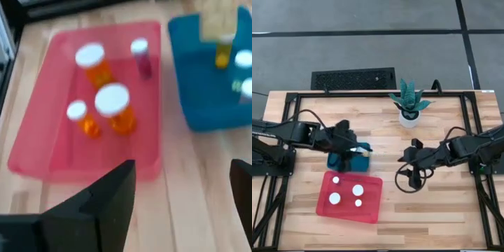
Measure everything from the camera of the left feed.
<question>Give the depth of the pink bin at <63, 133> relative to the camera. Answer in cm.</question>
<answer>36 centimetres</answer>
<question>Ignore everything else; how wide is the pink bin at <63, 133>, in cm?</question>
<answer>20 centimetres</answer>
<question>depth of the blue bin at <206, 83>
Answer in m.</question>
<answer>0.38 metres</answer>
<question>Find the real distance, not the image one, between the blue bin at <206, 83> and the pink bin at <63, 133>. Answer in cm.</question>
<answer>25 centimetres</answer>
